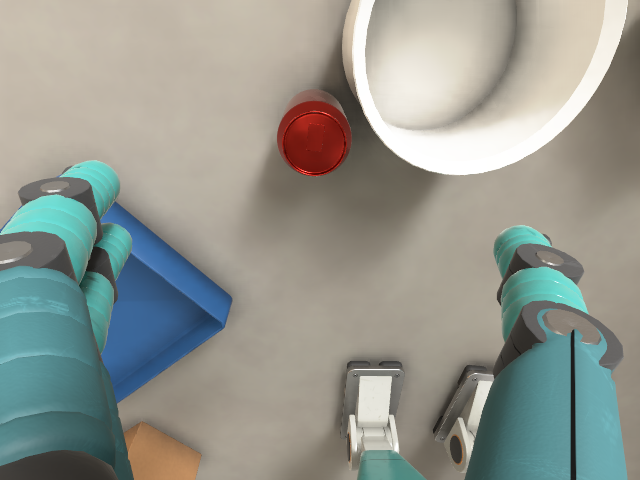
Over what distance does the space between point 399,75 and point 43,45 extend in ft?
1.229

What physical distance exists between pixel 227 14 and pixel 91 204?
1.122 feet

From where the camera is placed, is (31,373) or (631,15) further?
(631,15)

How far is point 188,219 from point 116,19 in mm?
228

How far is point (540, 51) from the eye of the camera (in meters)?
0.328

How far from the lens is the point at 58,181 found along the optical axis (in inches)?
3.81

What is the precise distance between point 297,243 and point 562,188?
354 millimetres

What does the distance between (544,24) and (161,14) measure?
36.5 centimetres

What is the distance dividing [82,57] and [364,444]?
645 mm

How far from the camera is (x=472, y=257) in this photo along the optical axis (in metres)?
0.511

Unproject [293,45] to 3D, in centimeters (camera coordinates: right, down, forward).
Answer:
(-2.8, -20.4, 37.4)

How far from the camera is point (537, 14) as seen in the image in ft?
1.073

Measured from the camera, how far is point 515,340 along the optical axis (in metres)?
0.082

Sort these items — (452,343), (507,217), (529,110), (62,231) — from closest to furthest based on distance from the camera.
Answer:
(62,231)
(529,110)
(507,217)
(452,343)

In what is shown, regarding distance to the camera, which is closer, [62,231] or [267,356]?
[62,231]

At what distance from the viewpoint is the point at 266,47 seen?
375mm

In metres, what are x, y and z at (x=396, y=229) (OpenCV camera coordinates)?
(0.104, -0.014, 0.486)

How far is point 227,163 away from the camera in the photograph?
0.436 metres

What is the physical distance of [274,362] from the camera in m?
0.609

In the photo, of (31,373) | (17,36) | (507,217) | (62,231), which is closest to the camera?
(31,373)

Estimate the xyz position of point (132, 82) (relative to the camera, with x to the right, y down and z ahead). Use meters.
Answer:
(-0.205, -0.172, 0.389)

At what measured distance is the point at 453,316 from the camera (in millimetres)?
566

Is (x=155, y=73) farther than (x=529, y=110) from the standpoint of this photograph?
Yes
